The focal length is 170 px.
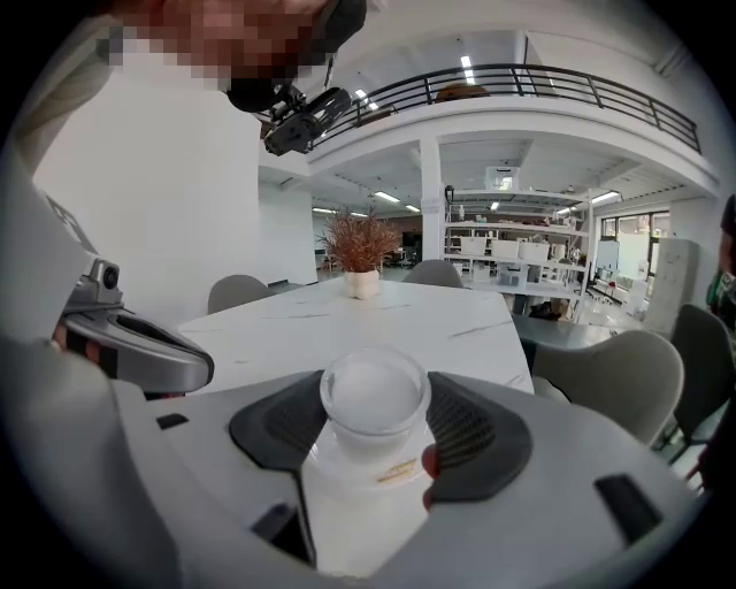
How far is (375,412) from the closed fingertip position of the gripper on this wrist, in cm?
2.9

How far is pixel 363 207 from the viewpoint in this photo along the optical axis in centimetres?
563.0

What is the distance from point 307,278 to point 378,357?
563.4 cm

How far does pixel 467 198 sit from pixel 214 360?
3217 millimetres

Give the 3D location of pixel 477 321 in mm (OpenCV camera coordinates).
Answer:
(234, 67, 340)

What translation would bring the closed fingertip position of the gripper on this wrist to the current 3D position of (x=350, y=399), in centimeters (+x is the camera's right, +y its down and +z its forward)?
(-0.5, 0.8, -1.9)

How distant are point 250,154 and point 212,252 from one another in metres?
0.878

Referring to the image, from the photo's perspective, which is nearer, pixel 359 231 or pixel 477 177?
pixel 359 231

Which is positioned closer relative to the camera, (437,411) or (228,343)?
(437,411)

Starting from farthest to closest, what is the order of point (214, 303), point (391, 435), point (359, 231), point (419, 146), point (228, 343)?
point (419, 146) → point (214, 303) → point (359, 231) → point (228, 343) → point (391, 435)

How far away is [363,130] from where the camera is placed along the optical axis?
232.3cm

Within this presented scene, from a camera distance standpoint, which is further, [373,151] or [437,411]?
[373,151]

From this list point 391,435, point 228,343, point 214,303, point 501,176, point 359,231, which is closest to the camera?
point 391,435

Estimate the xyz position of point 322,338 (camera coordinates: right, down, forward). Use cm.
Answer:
(-8.8, 8.7, 30.4)

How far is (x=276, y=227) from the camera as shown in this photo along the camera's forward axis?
4210 millimetres

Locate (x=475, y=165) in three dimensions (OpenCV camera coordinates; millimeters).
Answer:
(2262, -2720, 2899)

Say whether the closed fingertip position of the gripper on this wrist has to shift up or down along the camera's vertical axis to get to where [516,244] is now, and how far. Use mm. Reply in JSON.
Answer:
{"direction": "up", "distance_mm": 664}

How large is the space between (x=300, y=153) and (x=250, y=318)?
166.12 inches

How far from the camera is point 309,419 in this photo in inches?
2.90

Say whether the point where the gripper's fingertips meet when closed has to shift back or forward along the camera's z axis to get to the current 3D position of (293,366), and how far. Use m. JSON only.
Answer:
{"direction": "forward", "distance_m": 0.122}

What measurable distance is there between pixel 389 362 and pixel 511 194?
9.255 ft

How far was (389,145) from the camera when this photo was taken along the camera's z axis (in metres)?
2.265

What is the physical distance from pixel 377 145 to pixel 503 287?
9.829ft

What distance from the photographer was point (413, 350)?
0.261 m

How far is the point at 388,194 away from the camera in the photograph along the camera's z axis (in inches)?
196.34

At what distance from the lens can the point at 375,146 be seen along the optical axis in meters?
2.386

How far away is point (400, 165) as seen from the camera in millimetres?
3368
